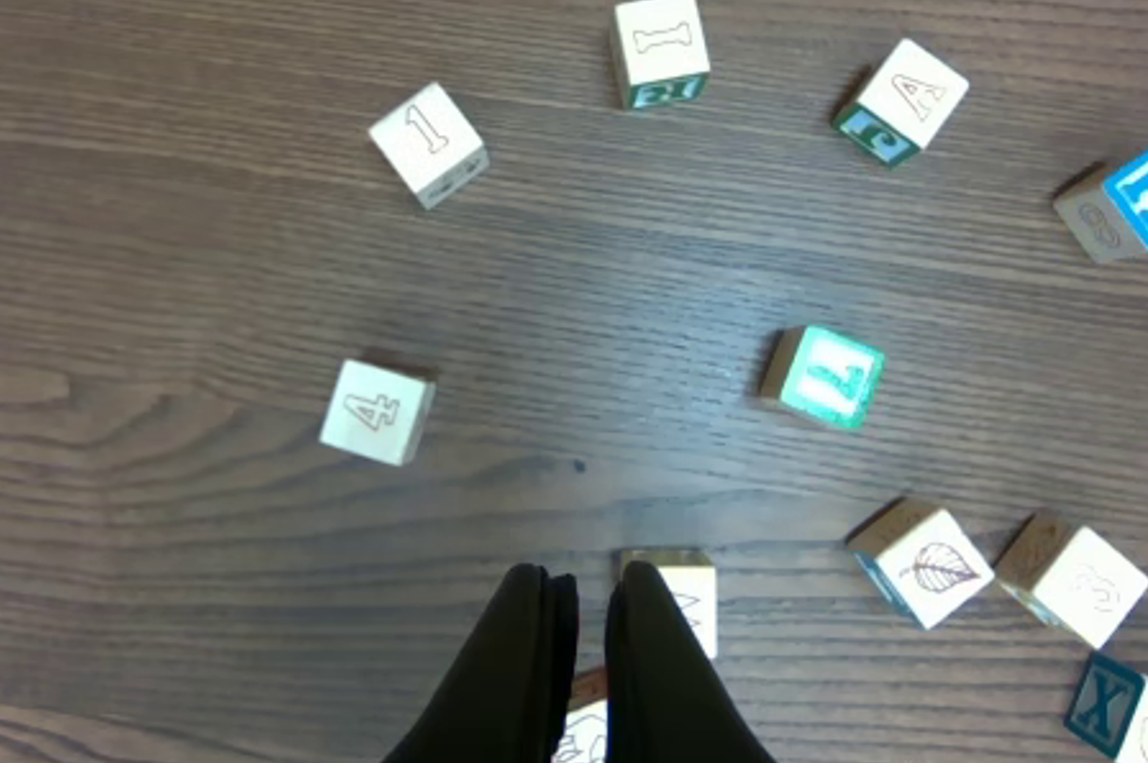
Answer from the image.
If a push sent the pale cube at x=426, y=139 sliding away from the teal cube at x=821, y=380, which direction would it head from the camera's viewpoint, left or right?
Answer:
Left.
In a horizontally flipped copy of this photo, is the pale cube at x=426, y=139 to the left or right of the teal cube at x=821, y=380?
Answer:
Right.
